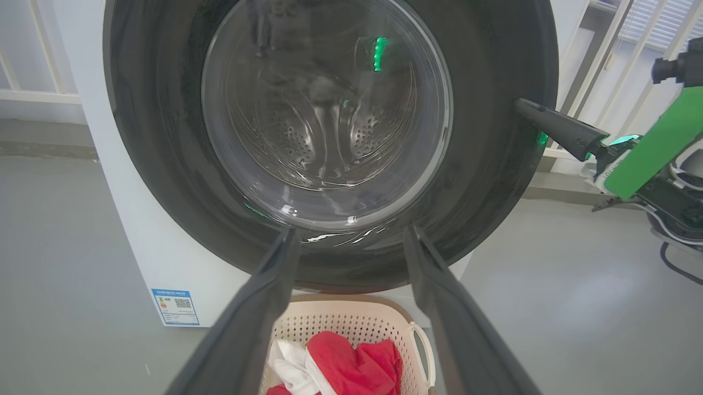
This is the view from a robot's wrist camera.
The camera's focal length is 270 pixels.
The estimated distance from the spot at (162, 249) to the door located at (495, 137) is 520 mm.
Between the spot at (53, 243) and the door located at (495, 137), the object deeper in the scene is the spot at (53, 243).
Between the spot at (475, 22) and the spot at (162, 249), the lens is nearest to the spot at (475, 22).
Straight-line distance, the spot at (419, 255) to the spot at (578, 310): 953 mm.
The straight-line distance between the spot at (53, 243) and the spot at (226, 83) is 800 mm.
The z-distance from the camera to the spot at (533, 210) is 1215 mm.
